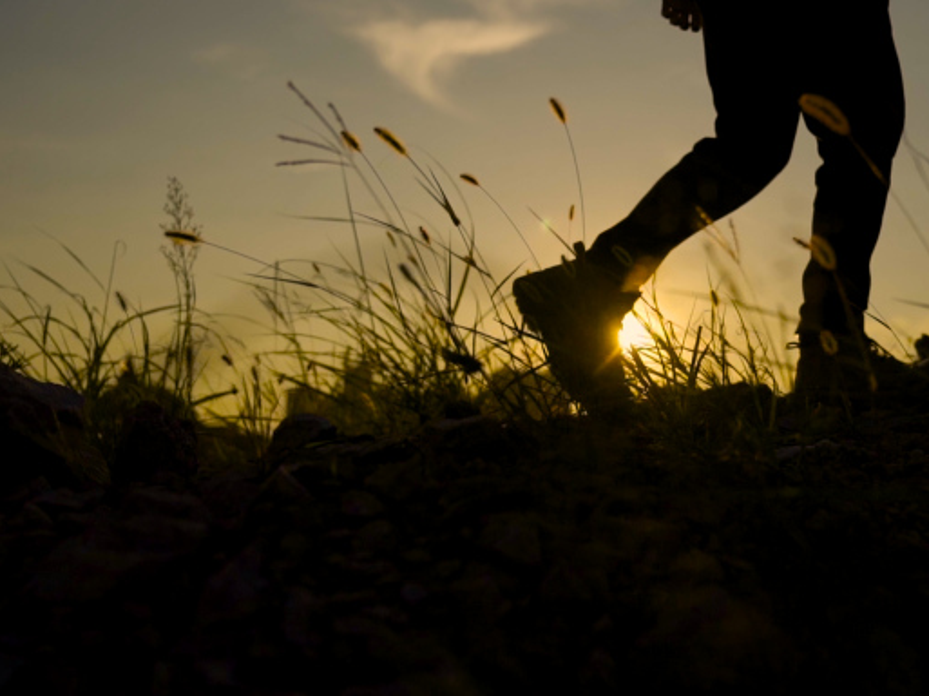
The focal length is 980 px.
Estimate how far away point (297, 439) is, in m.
2.172
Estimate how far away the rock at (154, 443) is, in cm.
211.1
